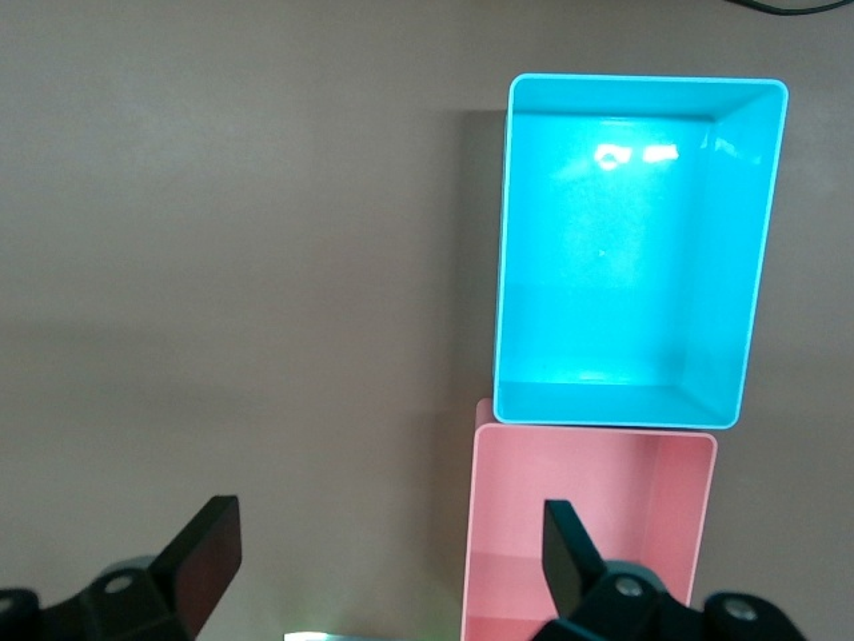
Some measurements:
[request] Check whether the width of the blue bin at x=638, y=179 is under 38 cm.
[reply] yes
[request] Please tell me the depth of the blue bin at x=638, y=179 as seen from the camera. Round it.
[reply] 55 cm
